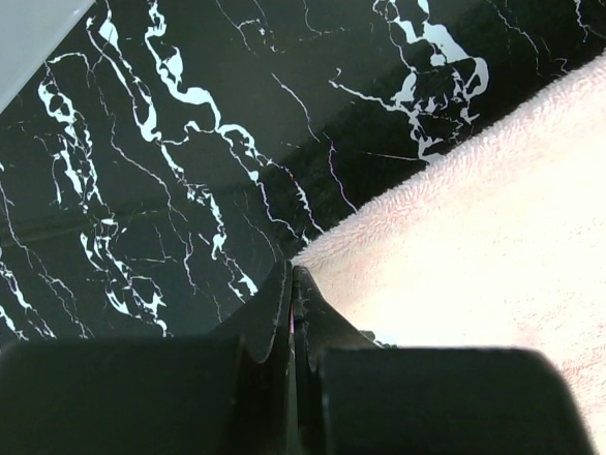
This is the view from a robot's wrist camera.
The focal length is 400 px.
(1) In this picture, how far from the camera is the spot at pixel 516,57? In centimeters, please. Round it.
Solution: about 22 cm
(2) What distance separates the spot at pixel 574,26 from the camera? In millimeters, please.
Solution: about 207 mm
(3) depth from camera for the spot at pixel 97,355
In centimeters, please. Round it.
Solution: about 3 cm
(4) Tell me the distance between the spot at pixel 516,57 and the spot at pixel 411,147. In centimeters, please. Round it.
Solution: about 7 cm
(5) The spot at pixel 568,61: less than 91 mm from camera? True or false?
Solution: false
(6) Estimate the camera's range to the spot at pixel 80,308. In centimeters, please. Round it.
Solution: about 35 cm
